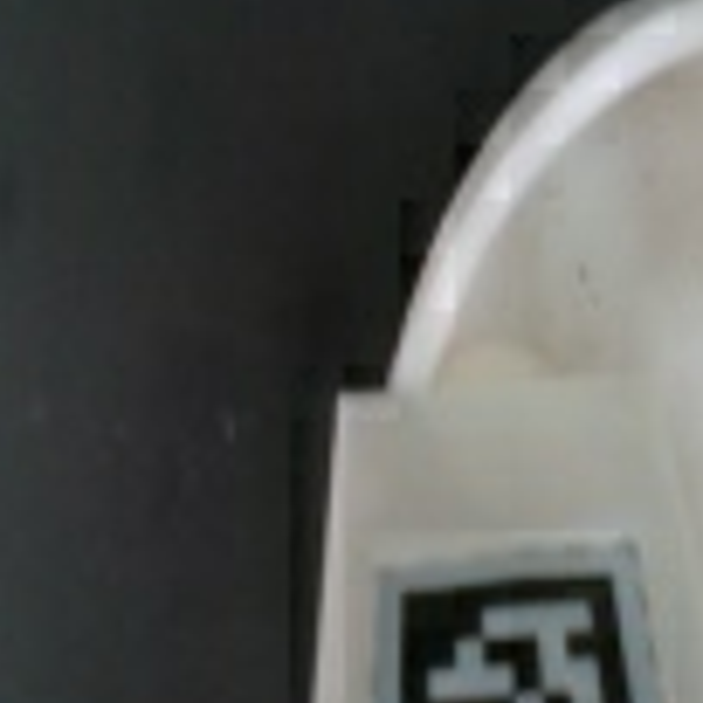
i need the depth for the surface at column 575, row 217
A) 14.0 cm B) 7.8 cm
A) 14.0 cm
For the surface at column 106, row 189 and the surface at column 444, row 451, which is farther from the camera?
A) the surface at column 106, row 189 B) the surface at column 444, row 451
A) the surface at column 106, row 189
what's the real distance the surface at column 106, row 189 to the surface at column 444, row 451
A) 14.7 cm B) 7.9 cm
B) 7.9 cm
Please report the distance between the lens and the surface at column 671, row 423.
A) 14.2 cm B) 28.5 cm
A) 14.2 cm
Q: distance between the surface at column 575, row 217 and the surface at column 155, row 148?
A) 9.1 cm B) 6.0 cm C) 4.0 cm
B) 6.0 cm
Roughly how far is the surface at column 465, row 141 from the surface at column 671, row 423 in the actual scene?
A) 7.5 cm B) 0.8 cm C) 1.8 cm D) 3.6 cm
D) 3.6 cm
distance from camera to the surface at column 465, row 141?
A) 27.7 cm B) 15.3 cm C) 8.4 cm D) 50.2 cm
B) 15.3 cm
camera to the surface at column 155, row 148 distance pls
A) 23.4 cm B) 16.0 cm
B) 16.0 cm
